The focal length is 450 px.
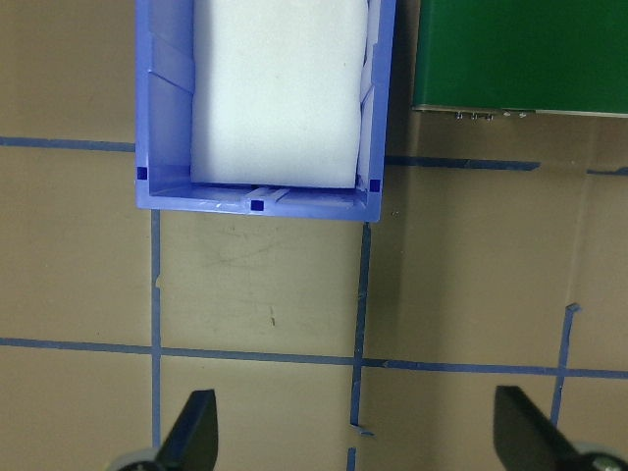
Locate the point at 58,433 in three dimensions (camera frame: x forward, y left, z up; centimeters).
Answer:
(57.1, 32.8, -24.9)

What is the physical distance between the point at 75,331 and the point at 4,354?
0.10 meters

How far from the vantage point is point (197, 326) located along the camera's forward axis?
1.768 ft

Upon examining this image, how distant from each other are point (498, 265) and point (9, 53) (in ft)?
1.93

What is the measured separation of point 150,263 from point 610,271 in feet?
1.72

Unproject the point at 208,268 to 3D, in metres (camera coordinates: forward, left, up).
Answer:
(0.526, 0.127, -0.038)

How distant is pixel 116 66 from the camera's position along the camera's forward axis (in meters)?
0.49

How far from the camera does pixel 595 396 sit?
0.54 meters

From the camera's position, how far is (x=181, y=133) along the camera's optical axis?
0.44m

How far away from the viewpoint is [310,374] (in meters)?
0.54

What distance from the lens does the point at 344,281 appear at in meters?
0.52

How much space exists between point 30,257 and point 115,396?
19.6cm

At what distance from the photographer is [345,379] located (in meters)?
0.54

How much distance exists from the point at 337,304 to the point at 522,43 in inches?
12.71

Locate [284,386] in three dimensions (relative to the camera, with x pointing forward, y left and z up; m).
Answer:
(0.548, 0.041, -0.181)

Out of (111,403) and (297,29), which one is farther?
(111,403)

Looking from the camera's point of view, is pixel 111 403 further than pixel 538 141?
Yes

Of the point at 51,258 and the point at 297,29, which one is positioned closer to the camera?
the point at 297,29

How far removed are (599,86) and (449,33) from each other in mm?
143

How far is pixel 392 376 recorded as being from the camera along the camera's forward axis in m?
0.54

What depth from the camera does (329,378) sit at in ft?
1.79
